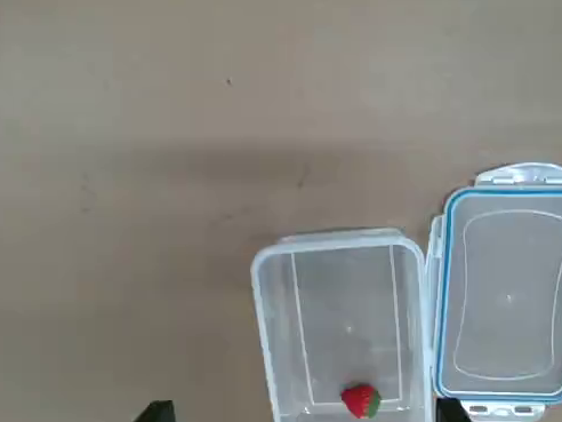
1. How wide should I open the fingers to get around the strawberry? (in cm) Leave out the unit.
3.3
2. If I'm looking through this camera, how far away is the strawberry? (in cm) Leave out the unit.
41.6
